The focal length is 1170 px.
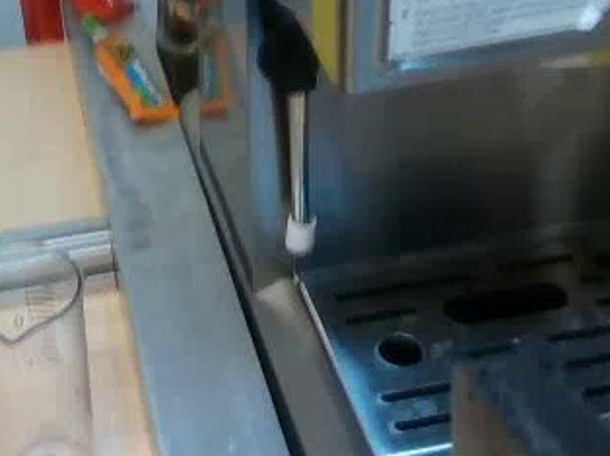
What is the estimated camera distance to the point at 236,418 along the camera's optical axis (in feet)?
1.584

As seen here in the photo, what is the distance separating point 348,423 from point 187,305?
0.100 metres

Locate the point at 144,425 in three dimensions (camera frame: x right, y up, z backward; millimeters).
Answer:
(-74, -92, -545)

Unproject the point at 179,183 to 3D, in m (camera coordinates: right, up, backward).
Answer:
(-0.065, 0.023, -0.606)

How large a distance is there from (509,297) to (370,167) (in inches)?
3.41

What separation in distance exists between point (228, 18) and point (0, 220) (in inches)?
8.62

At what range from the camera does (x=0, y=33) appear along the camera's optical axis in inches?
53.83

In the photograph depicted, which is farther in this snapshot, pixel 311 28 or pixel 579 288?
pixel 579 288

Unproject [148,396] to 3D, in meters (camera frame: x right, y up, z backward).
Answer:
(-0.066, -0.071, -0.494)

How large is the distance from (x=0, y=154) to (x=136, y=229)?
17.6 centimetres

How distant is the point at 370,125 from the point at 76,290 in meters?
0.142

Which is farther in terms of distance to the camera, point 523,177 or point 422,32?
point 523,177

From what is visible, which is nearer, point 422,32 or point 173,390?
point 422,32

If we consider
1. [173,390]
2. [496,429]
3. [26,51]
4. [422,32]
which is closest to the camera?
[496,429]

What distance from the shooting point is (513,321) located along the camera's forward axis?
0.524m

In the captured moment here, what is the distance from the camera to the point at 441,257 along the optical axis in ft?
1.821

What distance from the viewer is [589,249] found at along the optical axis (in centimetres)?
56.2

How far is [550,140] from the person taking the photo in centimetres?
54.0

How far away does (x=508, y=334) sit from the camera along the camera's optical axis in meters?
0.516

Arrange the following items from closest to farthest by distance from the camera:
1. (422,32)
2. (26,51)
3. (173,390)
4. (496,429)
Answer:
(496,429) → (422,32) → (173,390) → (26,51)

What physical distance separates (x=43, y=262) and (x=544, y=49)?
218mm

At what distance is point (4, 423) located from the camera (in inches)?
18.63

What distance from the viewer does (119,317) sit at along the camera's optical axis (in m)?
0.600
